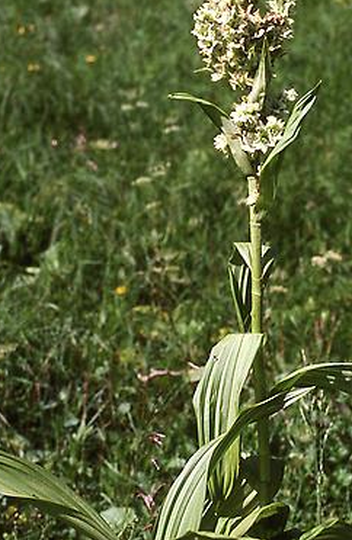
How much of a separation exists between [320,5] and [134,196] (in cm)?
224

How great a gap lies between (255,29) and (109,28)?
4.03 meters

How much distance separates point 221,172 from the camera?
431 cm

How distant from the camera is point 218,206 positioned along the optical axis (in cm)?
417

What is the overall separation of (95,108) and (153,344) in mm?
1690

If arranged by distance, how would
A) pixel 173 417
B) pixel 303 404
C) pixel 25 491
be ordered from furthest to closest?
pixel 173 417 → pixel 303 404 → pixel 25 491

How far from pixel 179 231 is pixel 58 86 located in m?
1.22

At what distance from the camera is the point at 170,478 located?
2.82 m

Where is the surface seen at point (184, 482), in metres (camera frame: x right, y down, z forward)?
(0.01, 0.33, 1.83)

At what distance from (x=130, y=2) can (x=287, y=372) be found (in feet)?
10.9

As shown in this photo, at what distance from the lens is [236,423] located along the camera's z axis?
178cm

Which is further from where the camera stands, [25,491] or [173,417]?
[173,417]

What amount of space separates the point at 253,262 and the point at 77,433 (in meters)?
1.14

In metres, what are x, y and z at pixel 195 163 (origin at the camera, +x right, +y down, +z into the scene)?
(0.07, -0.38, 4.34)

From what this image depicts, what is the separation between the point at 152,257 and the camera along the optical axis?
3822mm

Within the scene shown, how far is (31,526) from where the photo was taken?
2655 millimetres

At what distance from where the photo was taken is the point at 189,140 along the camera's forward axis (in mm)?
4588

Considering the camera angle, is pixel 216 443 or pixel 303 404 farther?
pixel 303 404

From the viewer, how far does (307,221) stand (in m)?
4.05

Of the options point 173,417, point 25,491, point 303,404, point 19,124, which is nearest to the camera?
point 25,491

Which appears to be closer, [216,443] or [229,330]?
[216,443]

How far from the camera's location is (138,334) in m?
3.43

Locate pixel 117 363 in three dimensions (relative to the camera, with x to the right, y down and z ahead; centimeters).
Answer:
(-16, 25, 326)
